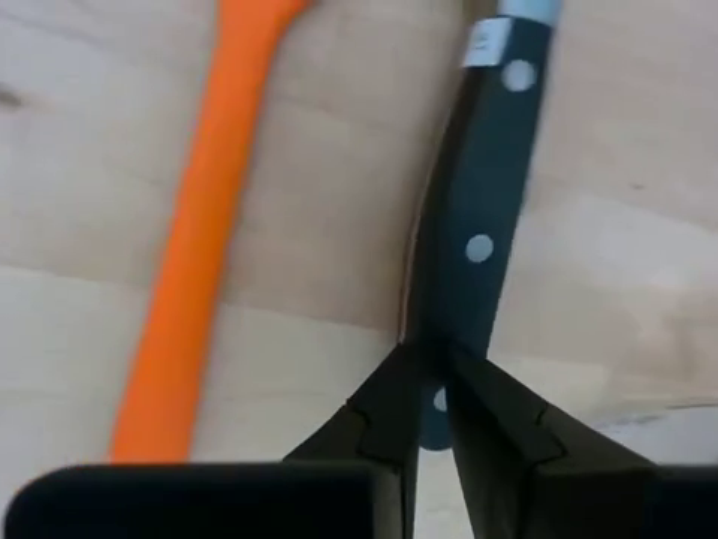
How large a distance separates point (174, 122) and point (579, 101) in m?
0.092

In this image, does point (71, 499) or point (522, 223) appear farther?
point (522, 223)

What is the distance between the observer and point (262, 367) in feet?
0.383

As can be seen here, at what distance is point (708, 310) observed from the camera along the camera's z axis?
13.8 centimetres

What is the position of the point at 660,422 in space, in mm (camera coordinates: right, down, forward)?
(95, 48, 146)

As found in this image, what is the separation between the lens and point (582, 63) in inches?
4.40

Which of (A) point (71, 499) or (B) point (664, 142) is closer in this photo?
(A) point (71, 499)

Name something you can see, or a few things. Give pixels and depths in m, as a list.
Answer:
- steel knife (485, 210): 0.106 m
- smooth orange spatula (192, 256): 0.104 m

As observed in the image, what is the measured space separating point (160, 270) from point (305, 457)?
0.062 metres

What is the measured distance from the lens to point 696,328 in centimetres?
13.9

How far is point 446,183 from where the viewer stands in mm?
105

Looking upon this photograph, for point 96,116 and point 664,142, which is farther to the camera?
point 664,142

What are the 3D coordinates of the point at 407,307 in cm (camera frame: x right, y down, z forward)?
(1.1, 0.9, 11.3)

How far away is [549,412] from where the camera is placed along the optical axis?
7.0 cm

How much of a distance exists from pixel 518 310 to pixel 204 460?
3.46 inches

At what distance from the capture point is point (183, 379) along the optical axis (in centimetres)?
11.1

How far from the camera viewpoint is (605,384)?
13.8 centimetres

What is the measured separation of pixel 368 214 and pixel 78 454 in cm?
8.7
